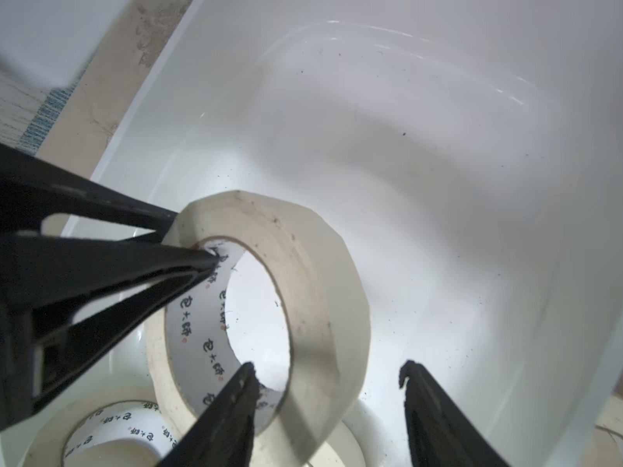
<question>Where's the masking tape roll at x=233, y=222 relative to the claw, left or right?</question>
<answer>Should be left.</answer>
<question>Homework: in the wrist camera image, how far above or below the gripper axis is the masking tape roll at x=233, y=222?</question>
<answer>Nudge it 0.043 meters up.</answer>
<question>how far forward must the claw go to be level with the masking tape roll at x=233, y=222</question>
<answer>Looks like 0.034 meters.</answer>
